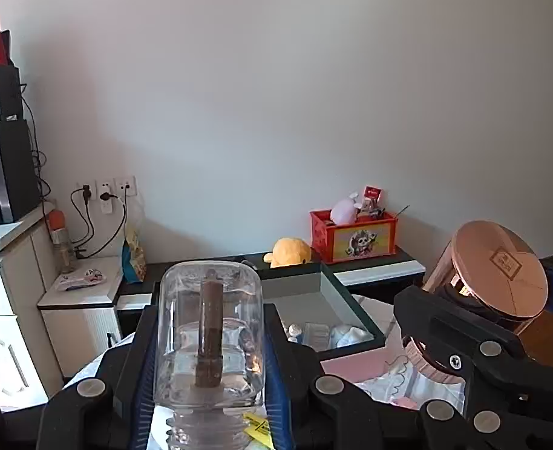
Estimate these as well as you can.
Q: The point at (x=269, y=214) — depth? A rough figure will do. Tell me briefly.
A: 158 cm, roughly.
Q: Check whether the distance from the camera to the point at (x=9, y=23) is below 60 cm.
A: no
Q: Pick the nearer of the point at (x=452, y=86) and the point at (x=58, y=254). Answer in a sentence.
A: It looks like the point at (x=58, y=254) is nearer.
Q: From the camera, how far is the point at (x=340, y=9)? A rough figure will do. Answer in a sentence.
A: The depth is 141 cm.
Q: In the actual world, the point at (x=340, y=9) is how far from the point at (x=269, y=214)? A rough figure will do. Tell me briefly.
A: Straight line: 95 cm.
Q: Okay, the point at (x=58, y=266) versus the point at (x=403, y=145): which one's closer to the camera? Tell me briefly.
A: The point at (x=58, y=266), I think.
Q: distance between the point at (x=58, y=266) and the point at (x=58, y=254)? A rough figure will do. Tell me briefly.
A: roughly 5 cm
Q: Checking: how far is the point at (x=9, y=23) from the point at (x=452, y=86)? A rough figure will do. Tell me briefly.
A: 206 cm
